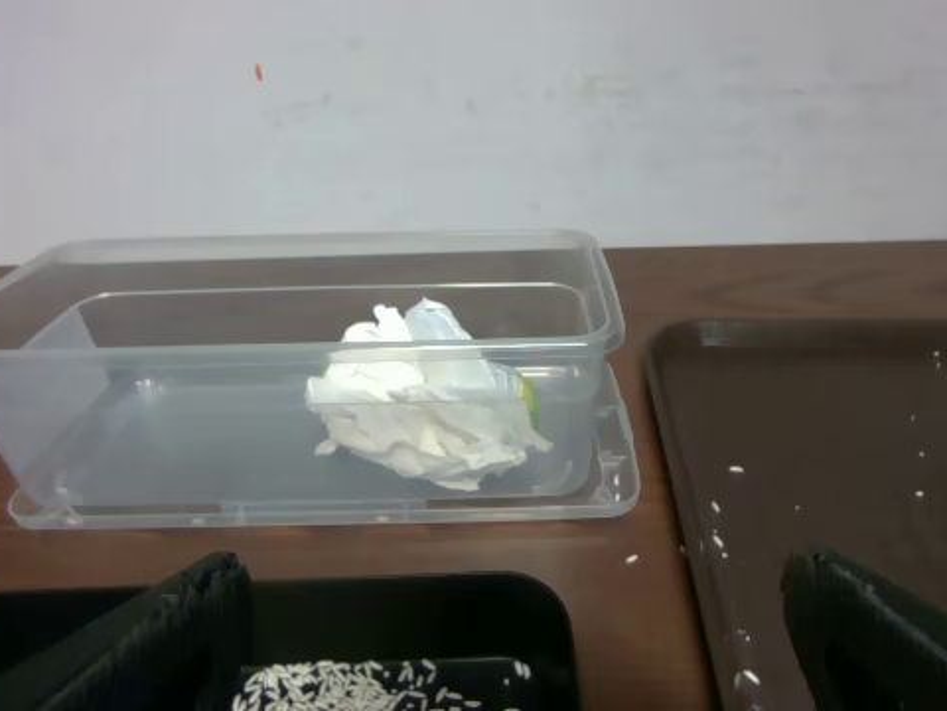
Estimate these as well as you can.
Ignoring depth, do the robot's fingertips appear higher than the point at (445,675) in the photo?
yes
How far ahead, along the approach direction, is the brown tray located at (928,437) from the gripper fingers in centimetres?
23.8 cm
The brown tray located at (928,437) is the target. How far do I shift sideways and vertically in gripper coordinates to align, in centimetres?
23.9 cm right, 13.1 cm down
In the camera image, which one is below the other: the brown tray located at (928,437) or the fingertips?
the fingertips
